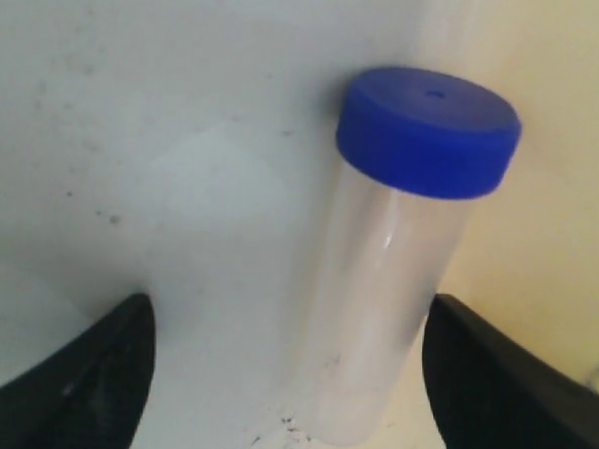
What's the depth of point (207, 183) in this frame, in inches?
3.8 in.

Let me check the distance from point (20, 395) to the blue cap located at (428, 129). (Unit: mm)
76 mm.

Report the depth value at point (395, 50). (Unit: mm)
93 mm.

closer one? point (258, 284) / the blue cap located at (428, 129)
The blue cap located at (428, 129).

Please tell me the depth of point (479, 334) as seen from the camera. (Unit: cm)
9.8 cm.

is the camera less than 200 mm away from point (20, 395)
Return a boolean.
True

